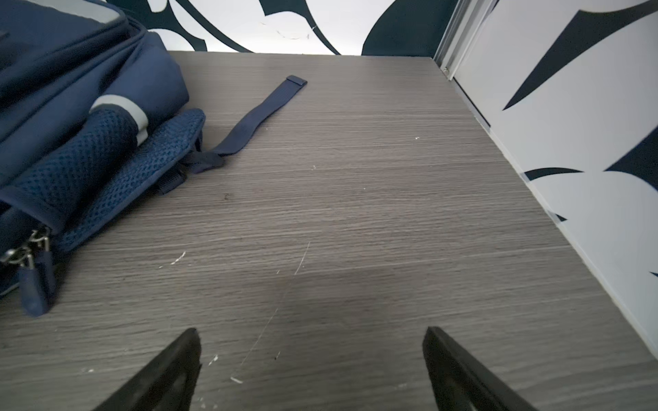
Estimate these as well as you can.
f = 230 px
### I need to center on the backpack at (71, 107). Shift left or right? Answer in JSON.
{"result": "left"}

### how far till the fingertips are even with the backpack at (71, 107)
Give it in cm. Answer in JSON.
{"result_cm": 11.6}

### From the camera's perspective on the wrist, up or down to point at the backpack at (71, 107)? Answer in JSON.
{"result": "up"}

